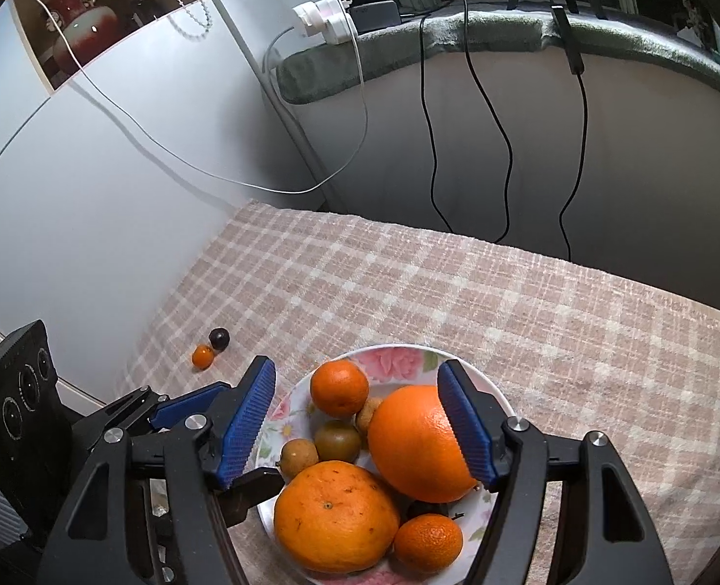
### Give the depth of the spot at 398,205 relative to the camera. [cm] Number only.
51.2

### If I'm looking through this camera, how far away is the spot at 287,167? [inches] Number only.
21.7

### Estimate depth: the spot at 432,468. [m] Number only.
0.124

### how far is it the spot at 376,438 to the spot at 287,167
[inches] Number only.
21.3

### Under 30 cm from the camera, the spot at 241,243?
No.

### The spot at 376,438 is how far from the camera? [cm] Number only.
15.4

